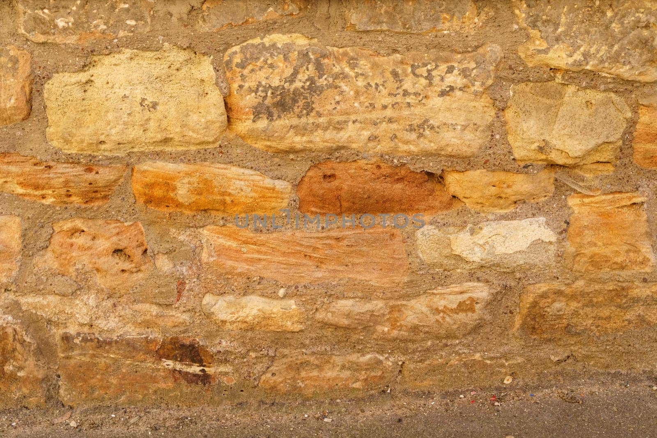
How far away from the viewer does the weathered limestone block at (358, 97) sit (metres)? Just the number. 1.65
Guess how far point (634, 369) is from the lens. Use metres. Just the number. 1.83
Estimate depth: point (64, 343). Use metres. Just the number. 1.79
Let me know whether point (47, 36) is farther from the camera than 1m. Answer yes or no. Yes
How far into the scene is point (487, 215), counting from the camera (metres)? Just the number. 1.75
